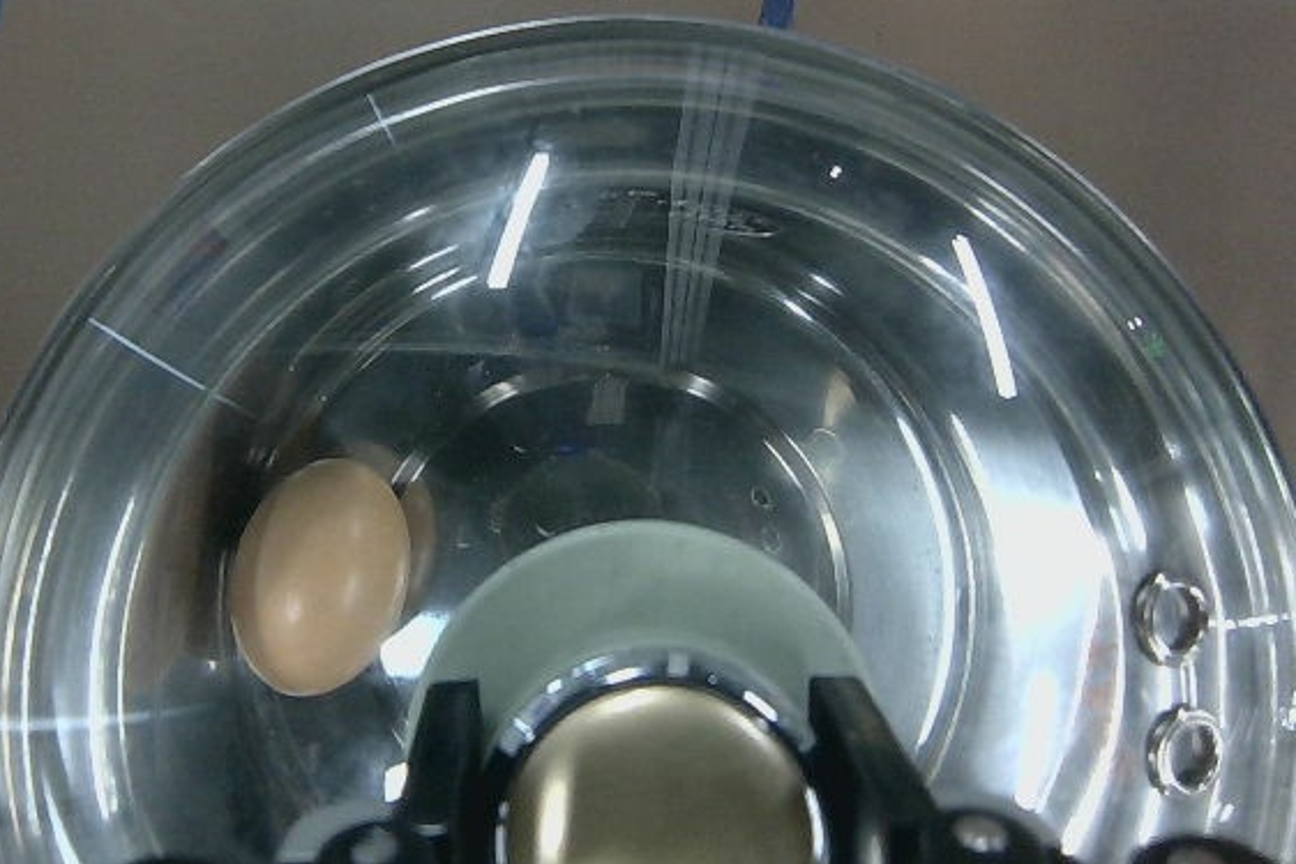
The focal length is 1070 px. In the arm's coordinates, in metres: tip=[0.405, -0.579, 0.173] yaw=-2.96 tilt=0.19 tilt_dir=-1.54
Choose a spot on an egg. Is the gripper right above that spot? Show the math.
Egg: pixel (319, 572)
Spot straight below the gripper: (641, 738)
Error right in the image ≈ -0.068 m
Error up in the image ≈ 0.013 m
Image right, in the arm's axes = (cos(yaw), sin(yaw)) = (cos(-2.96), sin(-2.96)) = (-0.984, -0.181)
Image up, in the arm's axes = (-sin(yaw), cos(yaw)) = (0.181, -0.984)
Move = error right * image right + error up * image up = -0.068 * (-0.984, -0.181) + 0.013 * (0.181, -0.984) = (0.069, 0.000) m
Target = tip + move = (0.405, -0.579) + (0.069, 0.000) = (0.474, -0.579) m
Length of the move = sqrt(0.069^2 + 0.000^2) = 0.069 m
Lined up (within 0.02 m)? 0.069 >= 0.02, so no
